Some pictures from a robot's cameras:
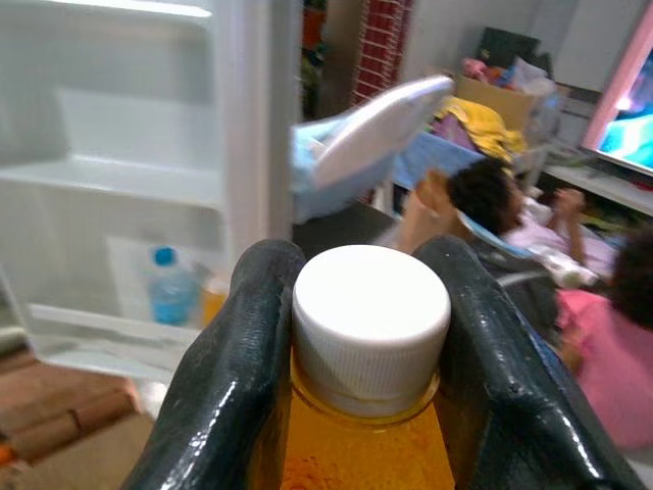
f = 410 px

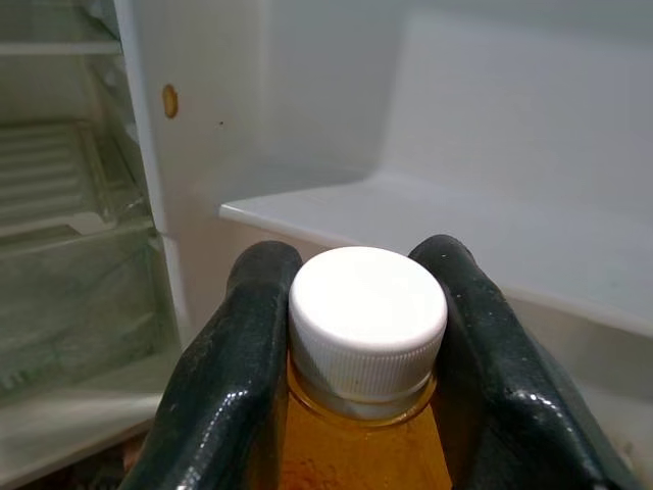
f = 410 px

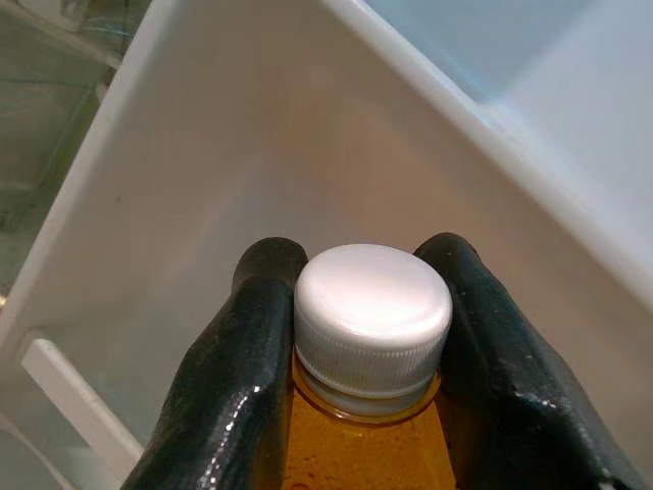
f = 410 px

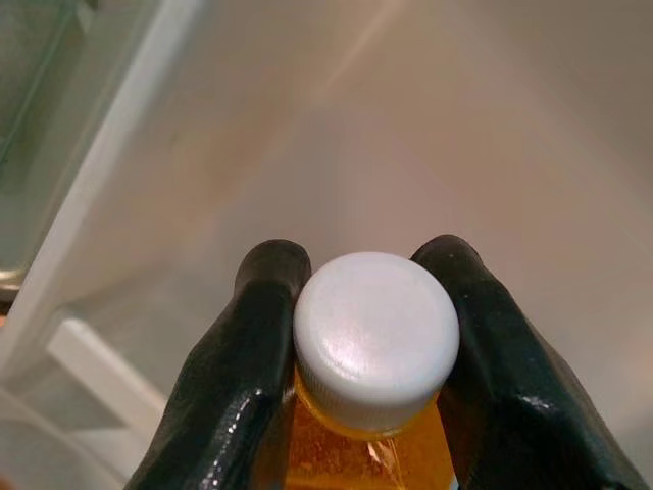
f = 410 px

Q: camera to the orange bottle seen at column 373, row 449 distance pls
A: 7.5 cm.
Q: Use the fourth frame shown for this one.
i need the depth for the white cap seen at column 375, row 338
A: 6.4 cm.
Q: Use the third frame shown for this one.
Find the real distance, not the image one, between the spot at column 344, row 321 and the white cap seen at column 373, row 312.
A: 0.5 cm.
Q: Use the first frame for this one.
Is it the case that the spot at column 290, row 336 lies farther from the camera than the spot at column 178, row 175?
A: No.
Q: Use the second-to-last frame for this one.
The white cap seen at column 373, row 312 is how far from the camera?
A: 6.5 cm.
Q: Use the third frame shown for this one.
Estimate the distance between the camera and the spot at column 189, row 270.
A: 24.3 cm.
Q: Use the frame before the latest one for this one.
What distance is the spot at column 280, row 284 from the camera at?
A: 7.3 cm.
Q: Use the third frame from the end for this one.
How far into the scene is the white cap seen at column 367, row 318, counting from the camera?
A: 6.7 cm.
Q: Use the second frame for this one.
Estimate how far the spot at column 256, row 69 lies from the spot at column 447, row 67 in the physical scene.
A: 10.3 cm.
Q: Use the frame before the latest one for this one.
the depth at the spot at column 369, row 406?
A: 6.7 cm.
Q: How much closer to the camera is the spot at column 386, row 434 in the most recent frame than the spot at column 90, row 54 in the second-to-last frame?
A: 24.6 cm.
